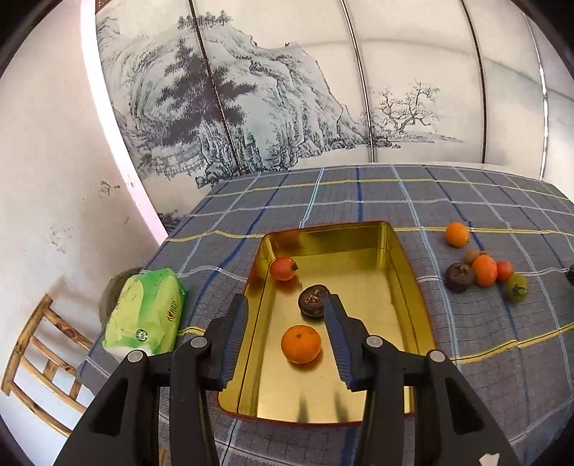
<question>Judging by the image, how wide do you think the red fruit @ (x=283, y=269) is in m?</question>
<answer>0.037</answer>
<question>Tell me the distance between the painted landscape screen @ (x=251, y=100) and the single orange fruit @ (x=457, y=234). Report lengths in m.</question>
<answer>0.704</answer>
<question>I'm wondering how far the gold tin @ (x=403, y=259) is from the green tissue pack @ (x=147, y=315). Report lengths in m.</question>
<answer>0.305</answer>
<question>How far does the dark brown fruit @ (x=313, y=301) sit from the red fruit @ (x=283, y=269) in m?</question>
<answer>0.064</answer>
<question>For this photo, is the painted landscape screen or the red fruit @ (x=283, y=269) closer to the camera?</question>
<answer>red fruit</answer>
